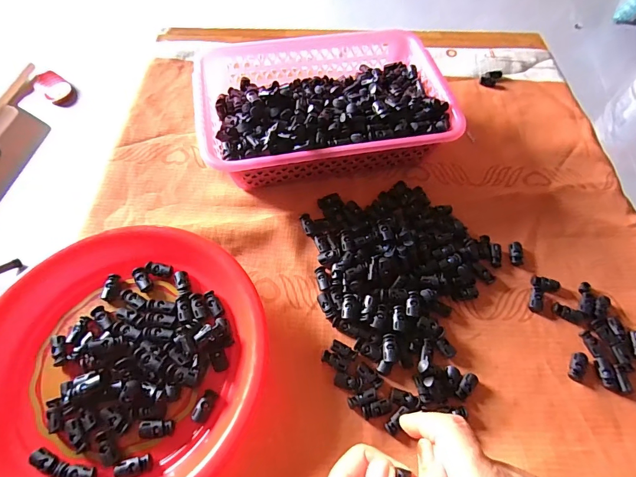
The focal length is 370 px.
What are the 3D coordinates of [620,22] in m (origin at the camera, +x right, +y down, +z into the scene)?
(1.251, -0.890, 1.513)

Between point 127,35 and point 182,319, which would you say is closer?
point 182,319

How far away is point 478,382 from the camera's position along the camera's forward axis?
0.353 meters

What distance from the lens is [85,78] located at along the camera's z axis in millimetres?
1288

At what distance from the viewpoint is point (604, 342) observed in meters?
0.374

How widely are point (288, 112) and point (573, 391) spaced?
425 mm

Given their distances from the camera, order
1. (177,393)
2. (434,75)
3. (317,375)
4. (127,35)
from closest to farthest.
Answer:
(177,393), (317,375), (434,75), (127,35)

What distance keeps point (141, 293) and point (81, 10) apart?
1.380 metres

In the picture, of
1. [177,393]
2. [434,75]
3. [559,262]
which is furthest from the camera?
[434,75]

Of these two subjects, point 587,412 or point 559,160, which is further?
point 559,160

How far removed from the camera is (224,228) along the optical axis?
1.392 feet

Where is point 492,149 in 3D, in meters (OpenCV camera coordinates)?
(0.245, -0.126, 0.515)

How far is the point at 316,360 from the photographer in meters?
0.365

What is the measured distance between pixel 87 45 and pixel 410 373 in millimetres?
1551

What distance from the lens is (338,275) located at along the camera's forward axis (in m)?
0.400

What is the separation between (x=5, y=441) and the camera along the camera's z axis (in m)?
0.303

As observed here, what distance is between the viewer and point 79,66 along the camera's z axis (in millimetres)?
1299

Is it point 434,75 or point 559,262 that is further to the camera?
point 434,75

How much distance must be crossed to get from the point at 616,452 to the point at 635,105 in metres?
1.506

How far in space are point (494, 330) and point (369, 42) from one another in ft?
1.382

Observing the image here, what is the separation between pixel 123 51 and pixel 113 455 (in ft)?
4.835

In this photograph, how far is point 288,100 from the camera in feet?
1.477

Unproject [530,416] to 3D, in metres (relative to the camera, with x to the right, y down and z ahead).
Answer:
(0.199, 0.166, 0.343)
